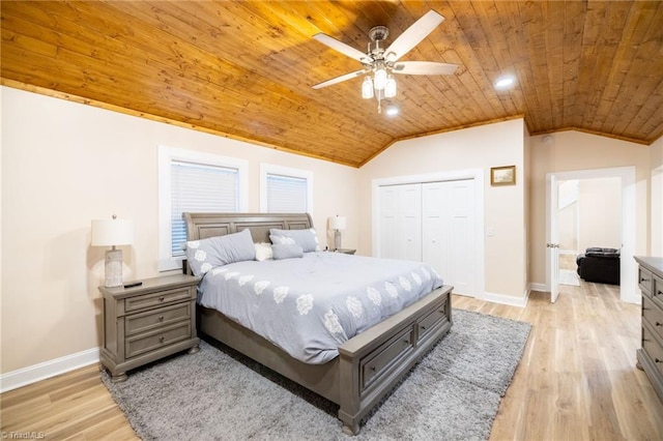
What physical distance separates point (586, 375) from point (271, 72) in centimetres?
402

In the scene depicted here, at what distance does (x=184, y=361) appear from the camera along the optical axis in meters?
2.68

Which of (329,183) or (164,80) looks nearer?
(164,80)

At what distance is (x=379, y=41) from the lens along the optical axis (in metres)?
2.40

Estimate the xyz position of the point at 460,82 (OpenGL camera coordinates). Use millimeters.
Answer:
(1450, 1554, -3188)

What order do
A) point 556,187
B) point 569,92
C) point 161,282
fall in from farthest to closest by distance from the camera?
point 556,187 → point 569,92 → point 161,282

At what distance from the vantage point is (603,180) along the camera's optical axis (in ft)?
26.3

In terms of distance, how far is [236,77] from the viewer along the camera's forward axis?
9.79ft

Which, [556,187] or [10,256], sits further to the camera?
[556,187]

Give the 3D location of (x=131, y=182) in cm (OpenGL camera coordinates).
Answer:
(-210, 40, -297)

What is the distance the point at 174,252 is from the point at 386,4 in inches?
128

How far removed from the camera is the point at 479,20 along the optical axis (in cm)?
212

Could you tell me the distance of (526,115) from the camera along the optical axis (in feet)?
13.8

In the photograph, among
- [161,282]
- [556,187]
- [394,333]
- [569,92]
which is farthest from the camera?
[556,187]

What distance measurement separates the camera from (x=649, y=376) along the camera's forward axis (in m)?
2.25

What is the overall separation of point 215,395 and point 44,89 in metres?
2.96

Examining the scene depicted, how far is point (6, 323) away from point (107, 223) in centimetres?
107

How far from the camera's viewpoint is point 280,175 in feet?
15.1

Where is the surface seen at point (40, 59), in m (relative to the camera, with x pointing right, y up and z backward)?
(-2.30, 1.27, -2.24)

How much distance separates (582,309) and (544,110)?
288cm

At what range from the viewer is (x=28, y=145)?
2377 millimetres

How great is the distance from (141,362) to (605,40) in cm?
460

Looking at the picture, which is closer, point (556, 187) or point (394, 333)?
point (394, 333)
